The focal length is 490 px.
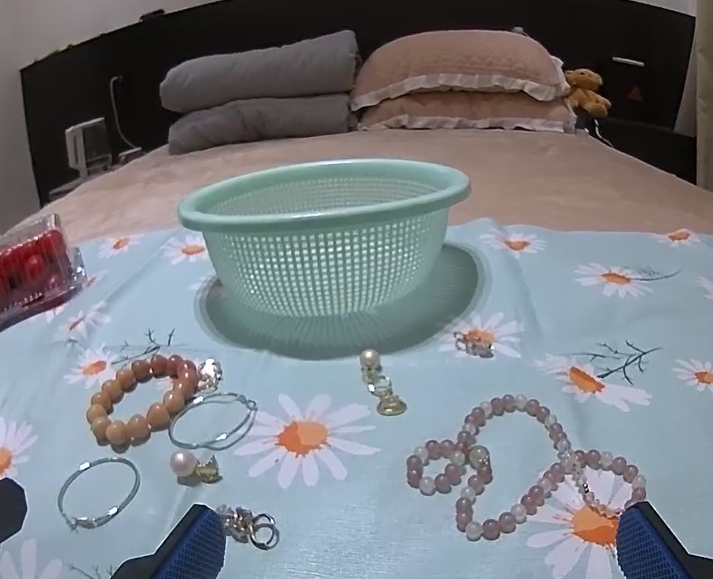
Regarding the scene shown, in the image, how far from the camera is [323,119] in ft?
4.769

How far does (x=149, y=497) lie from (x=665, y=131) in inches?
74.60

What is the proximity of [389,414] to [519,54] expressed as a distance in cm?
149.4

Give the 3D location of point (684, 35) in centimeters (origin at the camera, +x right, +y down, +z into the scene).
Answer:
(131.3, -116.3, 152.4)

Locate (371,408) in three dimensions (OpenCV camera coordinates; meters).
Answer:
(0.007, 0.058, 0.233)

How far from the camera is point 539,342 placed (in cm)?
27.8

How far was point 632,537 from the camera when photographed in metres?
0.087

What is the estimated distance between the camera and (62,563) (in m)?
0.157

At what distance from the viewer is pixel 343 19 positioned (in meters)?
1.691

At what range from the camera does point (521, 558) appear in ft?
0.476

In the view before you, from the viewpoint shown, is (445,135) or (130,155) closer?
(445,135)

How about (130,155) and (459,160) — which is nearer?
(459,160)

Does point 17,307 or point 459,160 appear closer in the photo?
point 17,307

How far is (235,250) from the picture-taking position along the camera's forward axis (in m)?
0.285

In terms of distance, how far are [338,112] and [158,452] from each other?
1398 millimetres

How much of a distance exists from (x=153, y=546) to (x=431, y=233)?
239 millimetres

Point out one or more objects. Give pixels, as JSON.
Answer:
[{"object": "orange bead bracelet", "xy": [145, 398]}, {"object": "green mesh basket", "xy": [329, 234]}, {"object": "pink bead necklace", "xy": [519, 467]}]

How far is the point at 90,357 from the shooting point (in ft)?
0.987
